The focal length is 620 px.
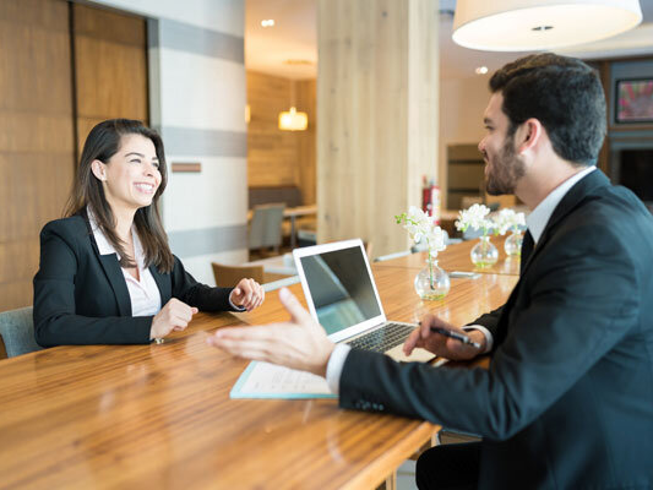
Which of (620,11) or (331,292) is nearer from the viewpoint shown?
(331,292)

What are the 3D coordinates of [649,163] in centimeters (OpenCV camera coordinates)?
(451, -114, 864)

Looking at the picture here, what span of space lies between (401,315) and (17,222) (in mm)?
3371

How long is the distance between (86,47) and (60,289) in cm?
352

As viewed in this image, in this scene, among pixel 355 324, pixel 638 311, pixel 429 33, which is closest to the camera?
pixel 638 311

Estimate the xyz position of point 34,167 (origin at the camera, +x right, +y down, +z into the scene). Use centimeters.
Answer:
(-206, -55, 444)

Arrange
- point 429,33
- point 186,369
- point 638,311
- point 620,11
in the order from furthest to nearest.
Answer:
point 429,33 → point 620,11 → point 186,369 → point 638,311

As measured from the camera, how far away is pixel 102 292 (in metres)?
1.93

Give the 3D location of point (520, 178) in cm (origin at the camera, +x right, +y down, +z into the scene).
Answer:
(39, -14, 126)

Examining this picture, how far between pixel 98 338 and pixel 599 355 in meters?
1.22

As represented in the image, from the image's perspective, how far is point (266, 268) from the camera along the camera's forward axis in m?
3.95

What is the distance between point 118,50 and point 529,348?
4.76 meters

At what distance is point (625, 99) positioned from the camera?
8673mm

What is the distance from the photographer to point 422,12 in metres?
5.55

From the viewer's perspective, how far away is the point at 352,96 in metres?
5.61

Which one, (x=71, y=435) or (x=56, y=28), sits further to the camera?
(x=56, y=28)

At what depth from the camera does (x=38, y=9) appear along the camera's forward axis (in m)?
4.36

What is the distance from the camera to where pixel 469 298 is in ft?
7.75

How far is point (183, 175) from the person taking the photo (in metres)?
5.44

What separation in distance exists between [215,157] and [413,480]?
3921 mm

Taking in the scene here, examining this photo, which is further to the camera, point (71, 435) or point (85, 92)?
point (85, 92)

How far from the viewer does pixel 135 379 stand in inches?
53.8

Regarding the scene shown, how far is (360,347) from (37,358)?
80 centimetres
